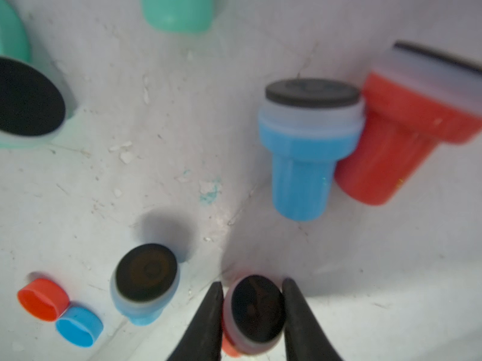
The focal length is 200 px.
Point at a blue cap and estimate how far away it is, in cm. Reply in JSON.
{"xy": [79, 325], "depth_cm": 12.5}
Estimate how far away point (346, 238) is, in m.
0.082
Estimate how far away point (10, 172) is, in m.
0.097
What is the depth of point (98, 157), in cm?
8.6
